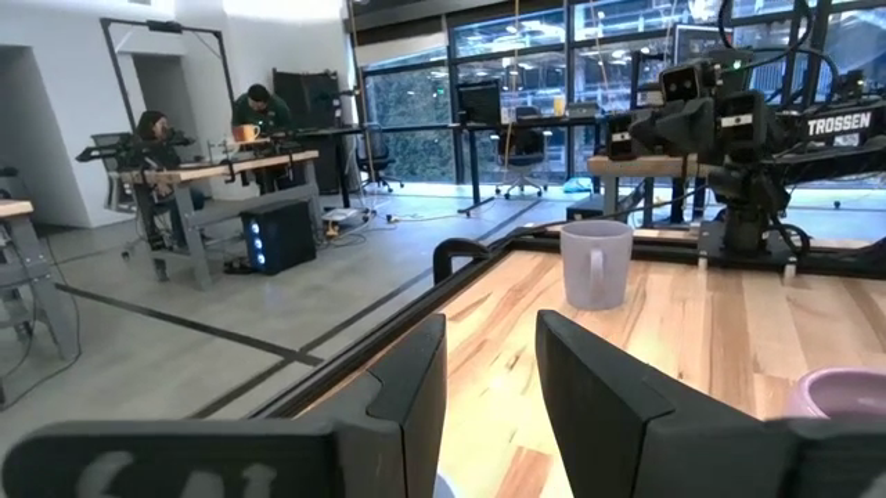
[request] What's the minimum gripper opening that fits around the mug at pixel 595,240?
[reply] 80 mm
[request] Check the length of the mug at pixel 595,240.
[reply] 124 mm
